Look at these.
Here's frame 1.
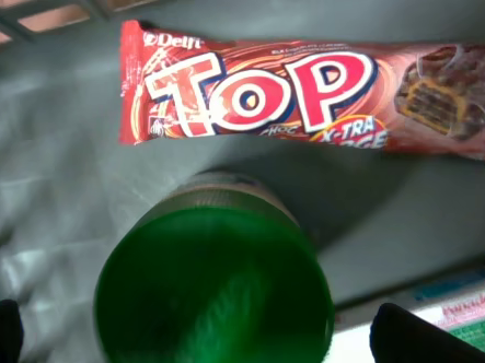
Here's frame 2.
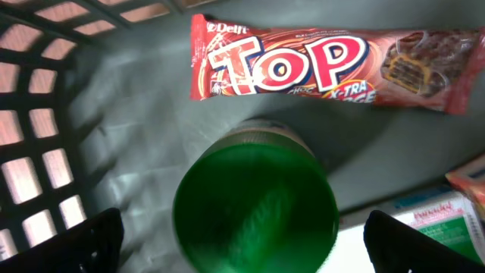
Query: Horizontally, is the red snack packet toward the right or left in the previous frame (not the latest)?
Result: right
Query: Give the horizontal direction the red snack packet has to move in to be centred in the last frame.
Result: left
